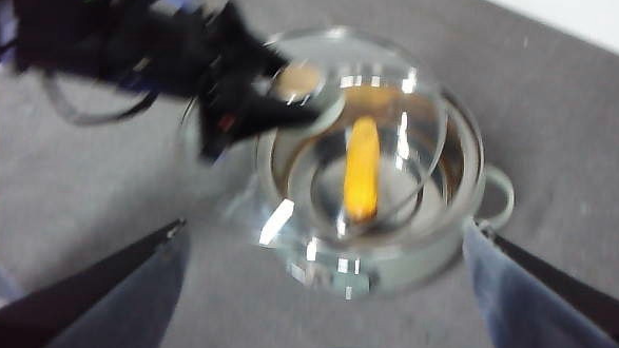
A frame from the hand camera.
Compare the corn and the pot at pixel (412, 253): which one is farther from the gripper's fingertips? The corn
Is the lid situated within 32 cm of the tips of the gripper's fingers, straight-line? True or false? False
